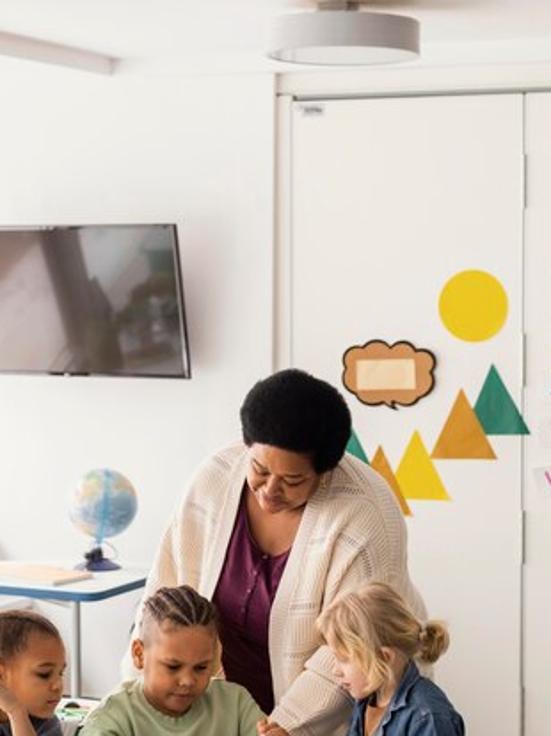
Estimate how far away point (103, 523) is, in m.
5.281
